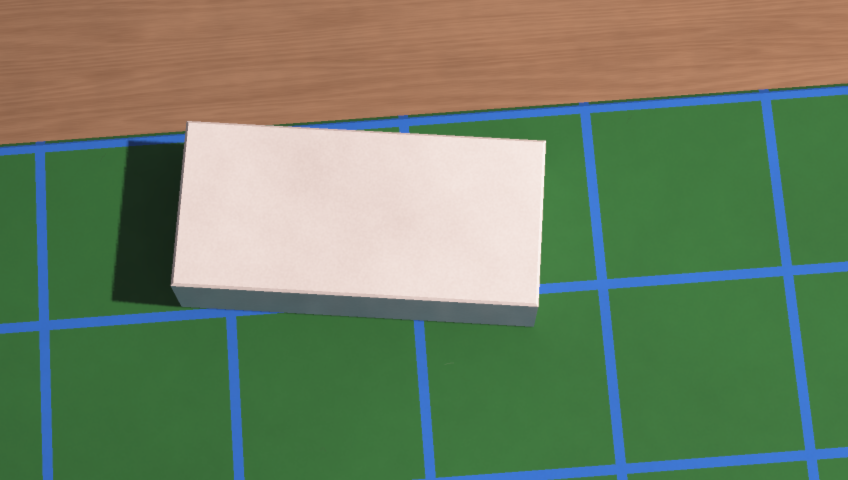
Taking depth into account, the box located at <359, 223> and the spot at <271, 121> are 0.93m apart.
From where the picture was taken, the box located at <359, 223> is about 0.58m away.
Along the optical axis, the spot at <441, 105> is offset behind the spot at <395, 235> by 0.93m.
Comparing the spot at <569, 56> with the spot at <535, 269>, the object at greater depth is the spot at <569, 56>.
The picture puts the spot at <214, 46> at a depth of 1.52m.
